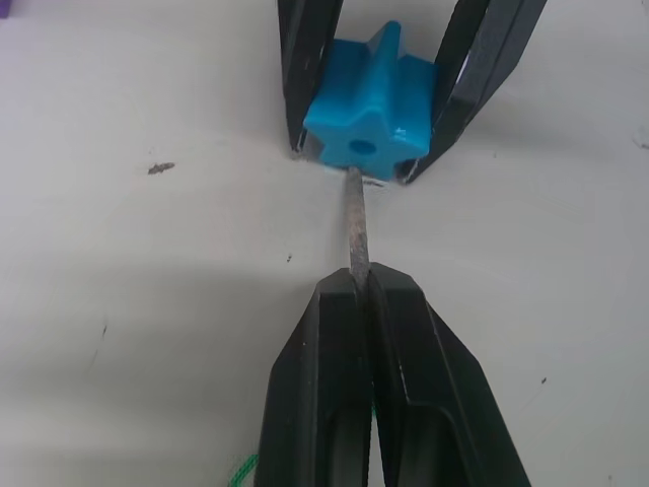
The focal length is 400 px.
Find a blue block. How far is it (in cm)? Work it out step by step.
Pixel: (370, 111)
Opposite edges: (358, 166), (396, 23)
Span in pixels = sqrt((396 - 358)**2 + (166 - 23)**2) = 148 px
Actual span ~ 3.7 cm
Distance from the camera = focal length * actual span / span in pixels = 400 * 3.7 / 148 = 10.0 cm
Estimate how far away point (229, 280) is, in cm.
10.4
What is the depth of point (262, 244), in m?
0.109
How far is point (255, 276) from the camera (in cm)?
10.5
